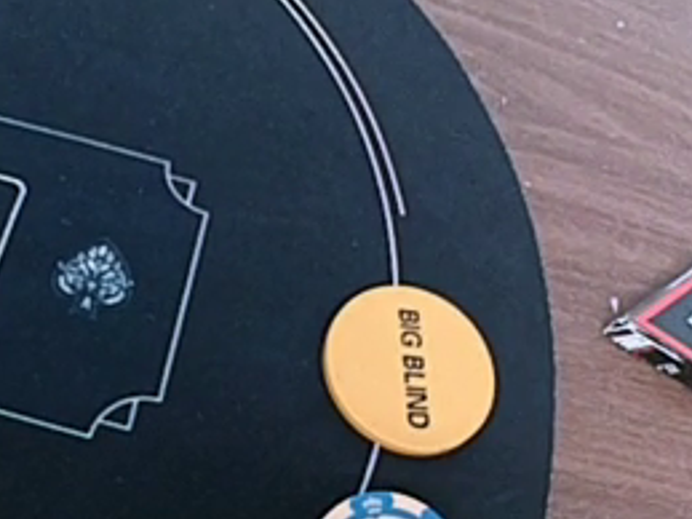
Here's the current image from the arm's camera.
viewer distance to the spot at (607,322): 280 millimetres
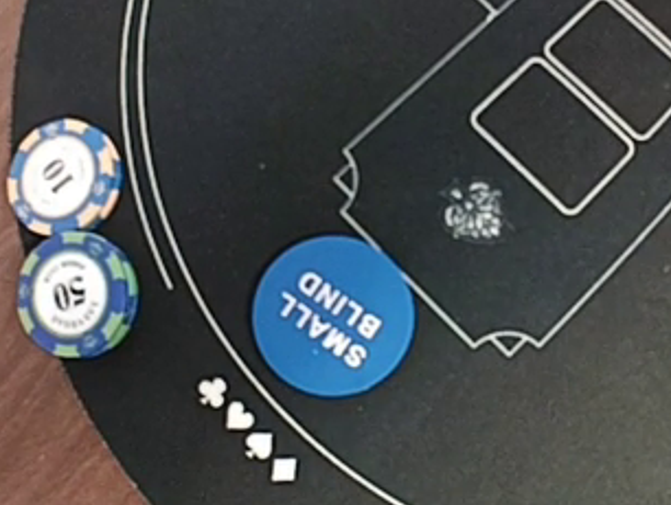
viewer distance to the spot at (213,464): 223 millimetres
